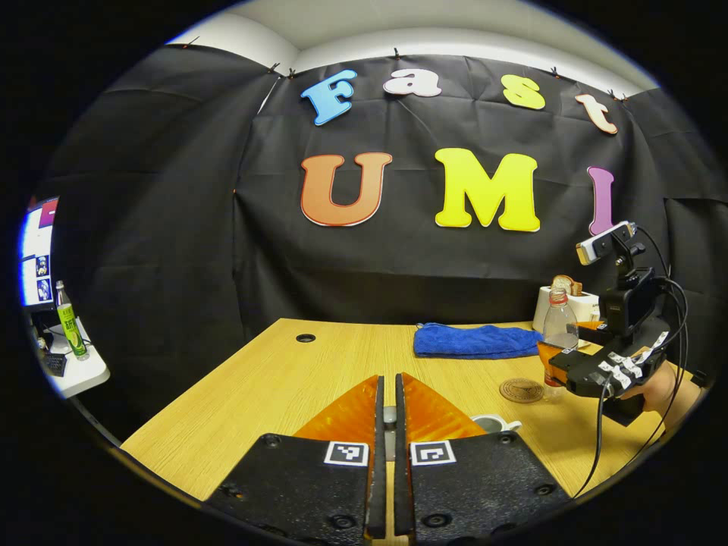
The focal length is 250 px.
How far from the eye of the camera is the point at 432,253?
2.229ft

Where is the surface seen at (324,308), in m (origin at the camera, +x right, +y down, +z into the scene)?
(-0.127, 0.126, 0.754)

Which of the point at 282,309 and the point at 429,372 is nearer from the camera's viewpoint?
the point at 429,372

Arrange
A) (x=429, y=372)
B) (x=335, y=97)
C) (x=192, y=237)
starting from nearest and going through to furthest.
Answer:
1. (x=429, y=372)
2. (x=192, y=237)
3. (x=335, y=97)

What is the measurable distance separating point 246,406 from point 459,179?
2.685ft

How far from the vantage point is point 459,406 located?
0.32 meters

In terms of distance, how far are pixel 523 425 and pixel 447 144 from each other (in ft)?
2.77

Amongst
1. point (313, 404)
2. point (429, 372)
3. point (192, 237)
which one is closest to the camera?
point (313, 404)

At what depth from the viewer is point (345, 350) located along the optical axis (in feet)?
1.79

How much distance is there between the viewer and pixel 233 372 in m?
0.39

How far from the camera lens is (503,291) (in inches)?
25.50

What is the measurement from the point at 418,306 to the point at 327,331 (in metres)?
0.28

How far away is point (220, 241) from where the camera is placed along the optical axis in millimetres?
695

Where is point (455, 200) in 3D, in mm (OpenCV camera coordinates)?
(268, -249, 658)

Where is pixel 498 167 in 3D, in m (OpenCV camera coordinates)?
(0.412, -0.385, 0.610)

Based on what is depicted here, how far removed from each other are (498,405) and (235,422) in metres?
0.42

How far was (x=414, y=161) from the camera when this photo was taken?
688 millimetres

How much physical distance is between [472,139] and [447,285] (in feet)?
1.81

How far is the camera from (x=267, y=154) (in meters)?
0.74

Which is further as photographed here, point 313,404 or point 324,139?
point 324,139

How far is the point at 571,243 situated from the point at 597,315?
314mm

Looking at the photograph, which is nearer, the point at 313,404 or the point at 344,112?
the point at 313,404

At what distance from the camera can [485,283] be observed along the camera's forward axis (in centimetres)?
65.4
